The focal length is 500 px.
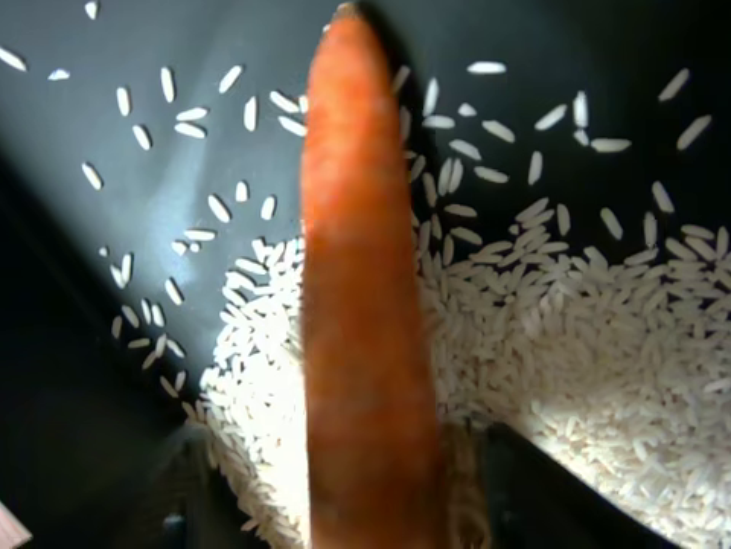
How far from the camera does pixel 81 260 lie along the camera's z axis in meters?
0.12

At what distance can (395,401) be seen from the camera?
0.269 feet

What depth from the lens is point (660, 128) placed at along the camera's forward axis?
0.312ft

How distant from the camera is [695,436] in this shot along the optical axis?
117 millimetres

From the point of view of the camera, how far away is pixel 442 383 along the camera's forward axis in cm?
11.8

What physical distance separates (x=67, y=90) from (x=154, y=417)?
8.2 cm

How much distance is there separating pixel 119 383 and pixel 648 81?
0.14 meters

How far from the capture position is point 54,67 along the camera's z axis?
0.338 feet

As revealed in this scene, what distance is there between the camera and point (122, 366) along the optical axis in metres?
0.12

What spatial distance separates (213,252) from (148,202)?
0.02 m

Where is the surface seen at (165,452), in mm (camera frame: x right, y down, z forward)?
(-32, 29, 78)

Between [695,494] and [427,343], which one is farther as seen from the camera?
[695,494]

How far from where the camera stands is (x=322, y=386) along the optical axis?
0.09 metres

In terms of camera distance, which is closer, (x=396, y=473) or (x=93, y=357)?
(x=396, y=473)

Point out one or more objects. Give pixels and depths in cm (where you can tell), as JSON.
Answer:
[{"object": "orange carrot", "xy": [366, 290], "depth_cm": 8.3}, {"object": "black tray", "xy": [35, 305], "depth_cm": 11.2}, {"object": "brownish scrap", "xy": [463, 473]}]

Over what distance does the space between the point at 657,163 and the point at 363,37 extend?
0.201ft

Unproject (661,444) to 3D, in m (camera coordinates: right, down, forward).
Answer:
(0.069, 0.040, 0.118)
